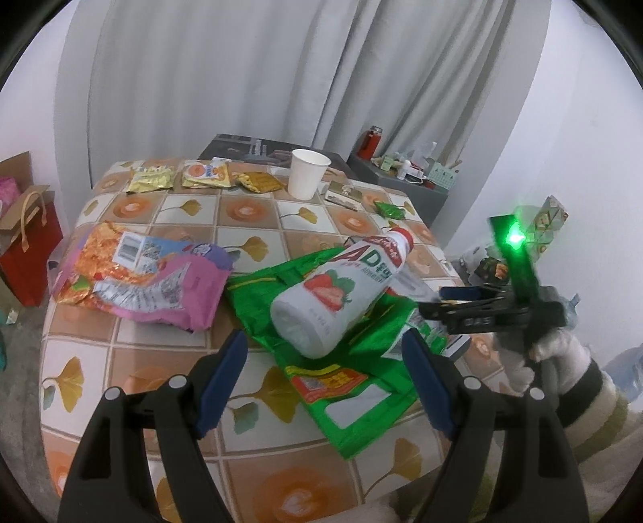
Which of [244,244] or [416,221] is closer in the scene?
[244,244]

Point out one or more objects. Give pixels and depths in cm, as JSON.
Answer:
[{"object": "paper cup", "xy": [308, 176], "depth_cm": 42.4}, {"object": "green wrapper", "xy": [361, 361], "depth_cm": 20.7}, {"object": "white bottle", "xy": [333, 298], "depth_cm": 19.7}, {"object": "pink snack bag", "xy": [141, 278], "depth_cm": 22.4}, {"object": "tiled table", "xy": [249, 209], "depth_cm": 38.5}]

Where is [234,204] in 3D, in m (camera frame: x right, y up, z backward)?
(-0.146, 0.113, -0.385)

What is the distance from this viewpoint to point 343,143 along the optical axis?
1.107 m

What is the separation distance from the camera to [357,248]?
24.7 cm

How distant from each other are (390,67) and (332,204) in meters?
1.032

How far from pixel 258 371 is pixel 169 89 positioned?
3.834 feet

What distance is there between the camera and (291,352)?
20.9cm

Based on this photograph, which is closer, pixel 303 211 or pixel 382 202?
pixel 303 211

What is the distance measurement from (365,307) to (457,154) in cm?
157.7

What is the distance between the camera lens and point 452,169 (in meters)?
1.216

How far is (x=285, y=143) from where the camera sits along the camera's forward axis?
0.923 metres

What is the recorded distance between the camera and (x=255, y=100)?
35.00 inches

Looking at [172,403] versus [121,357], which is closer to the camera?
[172,403]

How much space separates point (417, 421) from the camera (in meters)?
0.203

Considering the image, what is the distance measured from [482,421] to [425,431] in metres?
0.192

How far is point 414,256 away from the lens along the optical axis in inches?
17.21

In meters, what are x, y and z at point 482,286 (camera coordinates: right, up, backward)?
(0.205, -0.018, -0.266)
